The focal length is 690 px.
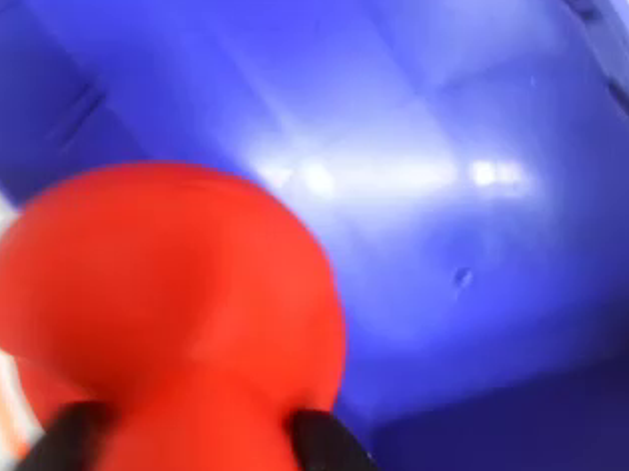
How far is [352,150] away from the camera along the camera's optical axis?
0.20 m

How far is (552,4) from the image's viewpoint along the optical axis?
183mm

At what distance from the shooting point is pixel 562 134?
19.5 cm

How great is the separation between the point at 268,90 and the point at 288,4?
0.02 metres

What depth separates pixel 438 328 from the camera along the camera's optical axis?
0.22m

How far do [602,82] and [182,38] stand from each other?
105 mm

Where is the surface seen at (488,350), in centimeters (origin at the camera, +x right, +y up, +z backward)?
(5.0, -3.4, -22.2)

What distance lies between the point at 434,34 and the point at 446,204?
4.6 centimetres

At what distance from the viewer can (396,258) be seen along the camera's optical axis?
8.29 inches

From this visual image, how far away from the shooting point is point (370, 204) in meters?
0.20

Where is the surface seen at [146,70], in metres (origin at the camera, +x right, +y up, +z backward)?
(-0.047, 0.047, -0.190)

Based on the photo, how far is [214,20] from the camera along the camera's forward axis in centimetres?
18.5

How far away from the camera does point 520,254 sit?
20.8 centimetres

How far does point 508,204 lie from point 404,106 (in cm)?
3.9

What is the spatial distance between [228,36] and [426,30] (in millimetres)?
50

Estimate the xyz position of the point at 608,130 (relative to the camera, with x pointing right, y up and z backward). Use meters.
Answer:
(0.071, 0.026, -0.194)

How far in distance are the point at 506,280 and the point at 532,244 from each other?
0.041ft

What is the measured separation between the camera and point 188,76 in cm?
19.1
